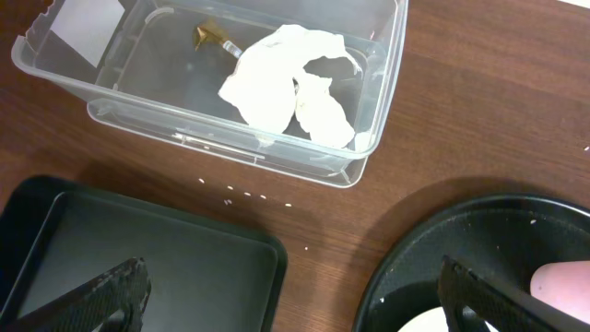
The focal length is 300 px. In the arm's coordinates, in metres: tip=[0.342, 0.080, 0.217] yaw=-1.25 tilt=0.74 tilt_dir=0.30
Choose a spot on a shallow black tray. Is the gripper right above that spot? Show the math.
Shallow black tray: at (75, 227)
Going straight down, the gripper lands at: (290, 259)
Offset right in the picture: about -0.232 m
Offset up in the picture: about 0.030 m
Picture right, in the arm's axes = (cos(yaw), sin(yaw)) = (cos(-1.25), sin(-1.25)) = (0.315, -0.949)
Picture up, in the arm's axes = (-sin(yaw), cos(yaw)) = (0.949, 0.315)
Move = offset right * picture right + offset up * picture up = -0.232 * (0.315, -0.949) + 0.030 * (0.949, 0.315) = (-0.045, 0.230) m
New position = tip + move = (0.342, 0.080) + (-0.045, 0.230) = (0.297, 0.310) m
Length of the move = sqrt((-0.045)^2 + 0.230^2) = 0.234 m
Lined up (within 0.02 m)? 0.234 >= 0.02, so no
